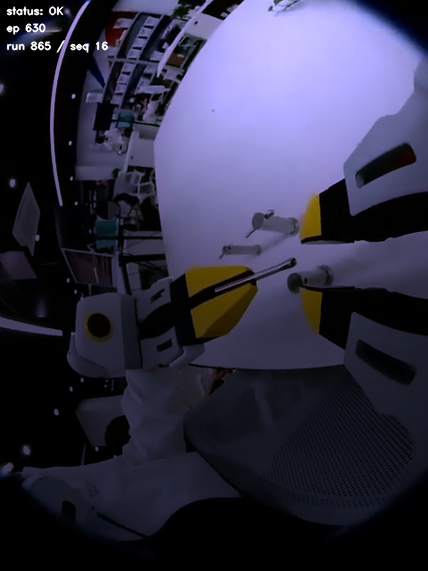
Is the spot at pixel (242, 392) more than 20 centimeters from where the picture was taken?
Yep
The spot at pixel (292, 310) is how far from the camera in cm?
I'd say 24 centimeters.
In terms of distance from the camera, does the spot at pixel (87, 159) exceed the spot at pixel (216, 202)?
Yep
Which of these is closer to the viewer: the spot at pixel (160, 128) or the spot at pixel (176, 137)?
The spot at pixel (176, 137), I think.
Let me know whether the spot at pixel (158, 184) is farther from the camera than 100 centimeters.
Nope
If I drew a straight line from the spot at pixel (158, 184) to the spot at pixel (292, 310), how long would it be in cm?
The distance is about 79 centimeters.
